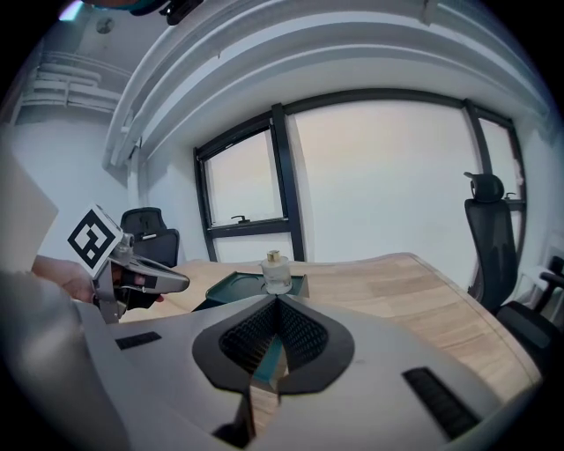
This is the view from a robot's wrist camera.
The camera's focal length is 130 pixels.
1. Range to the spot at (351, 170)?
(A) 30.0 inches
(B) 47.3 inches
A
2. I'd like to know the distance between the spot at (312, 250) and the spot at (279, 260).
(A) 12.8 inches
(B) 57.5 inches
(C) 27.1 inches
C
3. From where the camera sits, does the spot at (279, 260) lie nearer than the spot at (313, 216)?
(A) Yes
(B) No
A
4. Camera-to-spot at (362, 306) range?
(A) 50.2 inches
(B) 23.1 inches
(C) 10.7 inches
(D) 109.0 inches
C
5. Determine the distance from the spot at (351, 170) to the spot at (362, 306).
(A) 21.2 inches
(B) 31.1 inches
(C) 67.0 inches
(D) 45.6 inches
B
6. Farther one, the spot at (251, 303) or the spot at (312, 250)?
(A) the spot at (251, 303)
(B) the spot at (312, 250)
B
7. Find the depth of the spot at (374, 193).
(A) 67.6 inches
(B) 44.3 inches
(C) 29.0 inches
C
